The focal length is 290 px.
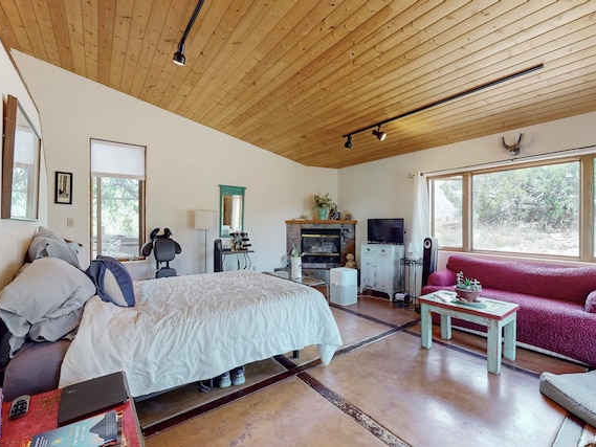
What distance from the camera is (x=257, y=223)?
5.66 meters

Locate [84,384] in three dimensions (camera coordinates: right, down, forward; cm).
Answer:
(-90, 68, 127)

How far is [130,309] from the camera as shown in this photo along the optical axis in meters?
2.12

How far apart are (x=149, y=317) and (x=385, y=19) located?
2.83 m

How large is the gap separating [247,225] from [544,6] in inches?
187

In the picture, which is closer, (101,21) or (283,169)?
(101,21)

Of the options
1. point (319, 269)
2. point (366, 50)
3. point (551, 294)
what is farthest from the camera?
point (319, 269)

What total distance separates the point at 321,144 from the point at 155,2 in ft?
10.0

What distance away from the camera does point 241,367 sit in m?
2.45

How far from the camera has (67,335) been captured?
1.73 metres

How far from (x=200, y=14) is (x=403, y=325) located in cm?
399

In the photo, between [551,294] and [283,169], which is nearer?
[551,294]

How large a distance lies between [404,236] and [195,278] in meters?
3.51

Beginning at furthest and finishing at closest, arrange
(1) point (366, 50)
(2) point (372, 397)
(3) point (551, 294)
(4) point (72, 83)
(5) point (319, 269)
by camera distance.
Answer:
(5) point (319, 269) → (4) point (72, 83) → (3) point (551, 294) → (1) point (366, 50) → (2) point (372, 397)

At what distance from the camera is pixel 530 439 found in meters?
1.72

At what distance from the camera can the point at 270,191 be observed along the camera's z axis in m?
5.84

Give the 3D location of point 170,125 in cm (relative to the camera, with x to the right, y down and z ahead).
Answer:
(-206, -160, 481)

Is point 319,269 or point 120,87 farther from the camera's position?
point 319,269

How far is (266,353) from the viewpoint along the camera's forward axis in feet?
7.51

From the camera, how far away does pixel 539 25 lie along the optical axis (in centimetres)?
211

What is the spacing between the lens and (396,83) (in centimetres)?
304

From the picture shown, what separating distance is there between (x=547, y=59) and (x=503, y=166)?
1.74 meters

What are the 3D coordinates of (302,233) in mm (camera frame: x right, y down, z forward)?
(100, 219, 6104)
